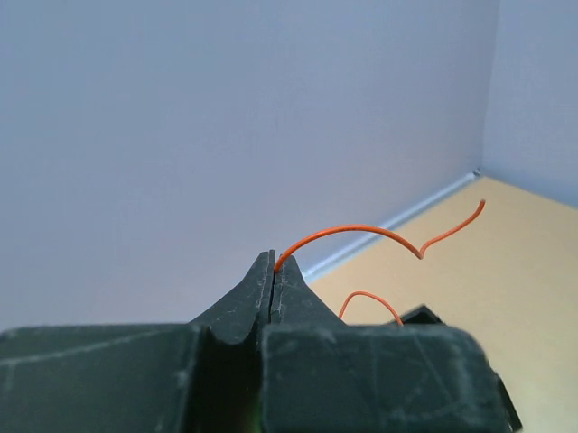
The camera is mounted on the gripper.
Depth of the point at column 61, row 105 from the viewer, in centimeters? From the viewpoint of this photo, the point at column 61, row 105 is 41.3 centimeters away.
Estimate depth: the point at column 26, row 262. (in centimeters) The point at column 26, row 262 sits 47.1 centimeters from the camera.
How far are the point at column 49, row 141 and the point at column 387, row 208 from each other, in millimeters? The real-world distance between the point at column 49, row 141 and the point at column 387, row 208 is approximately 644 millimeters.
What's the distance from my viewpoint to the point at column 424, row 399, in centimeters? Seen from the camera, the point at column 424, row 399 lies at a depth of 3.0 centimeters.
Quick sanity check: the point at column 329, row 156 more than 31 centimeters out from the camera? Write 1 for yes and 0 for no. 1
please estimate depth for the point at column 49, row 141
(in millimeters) The distance from the camera to the point at column 49, row 141 is 422 millimeters.
